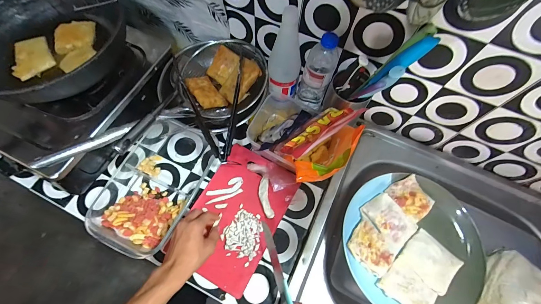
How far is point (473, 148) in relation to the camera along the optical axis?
549mm

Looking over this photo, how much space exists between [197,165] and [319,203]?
0.985ft

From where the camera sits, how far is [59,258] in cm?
133.9

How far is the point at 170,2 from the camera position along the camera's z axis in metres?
0.593

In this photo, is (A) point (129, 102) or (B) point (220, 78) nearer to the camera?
(A) point (129, 102)

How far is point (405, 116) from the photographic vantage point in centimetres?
56.3

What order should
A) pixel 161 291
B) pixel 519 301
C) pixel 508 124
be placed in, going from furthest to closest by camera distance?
1. pixel 508 124
2. pixel 519 301
3. pixel 161 291

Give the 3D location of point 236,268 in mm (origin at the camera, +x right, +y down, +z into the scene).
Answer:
(-69, 234, 488)

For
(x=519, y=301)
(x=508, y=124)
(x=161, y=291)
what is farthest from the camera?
(x=508, y=124)

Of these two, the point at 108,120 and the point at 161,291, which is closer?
the point at 161,291

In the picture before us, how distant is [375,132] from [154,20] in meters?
0.683

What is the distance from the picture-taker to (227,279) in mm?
481

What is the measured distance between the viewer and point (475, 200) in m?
0.572

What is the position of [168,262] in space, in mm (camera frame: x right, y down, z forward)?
(-160, 172, 379)

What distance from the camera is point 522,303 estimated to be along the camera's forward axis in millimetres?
408

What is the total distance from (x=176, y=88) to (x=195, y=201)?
10.59 inches

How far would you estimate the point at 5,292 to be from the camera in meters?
1.189

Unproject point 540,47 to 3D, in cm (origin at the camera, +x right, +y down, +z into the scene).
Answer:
(37.5, -14.5, 33.8)

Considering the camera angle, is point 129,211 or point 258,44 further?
point 258,44

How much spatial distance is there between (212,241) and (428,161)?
0.537 metres

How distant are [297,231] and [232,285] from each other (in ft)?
0.556

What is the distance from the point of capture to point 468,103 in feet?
1.509

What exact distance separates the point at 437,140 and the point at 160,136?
2.182 feet
